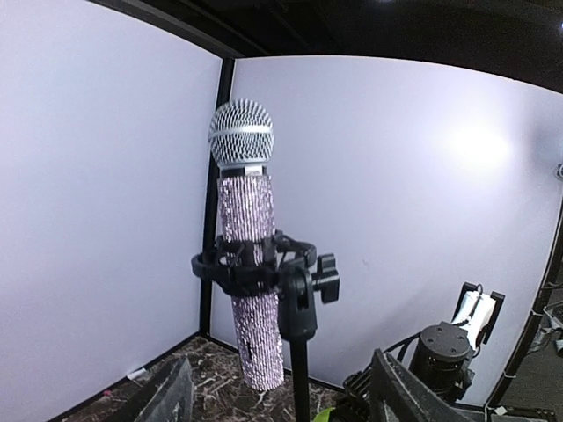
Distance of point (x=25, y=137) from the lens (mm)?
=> 409 mm
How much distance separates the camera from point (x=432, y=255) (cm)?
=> 69.4 cm
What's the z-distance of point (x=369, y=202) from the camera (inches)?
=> 29.8 in
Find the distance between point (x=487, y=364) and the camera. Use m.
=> 0.634 m
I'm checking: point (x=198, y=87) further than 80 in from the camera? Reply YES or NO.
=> NO
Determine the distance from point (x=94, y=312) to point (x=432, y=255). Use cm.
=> 85.2 cm
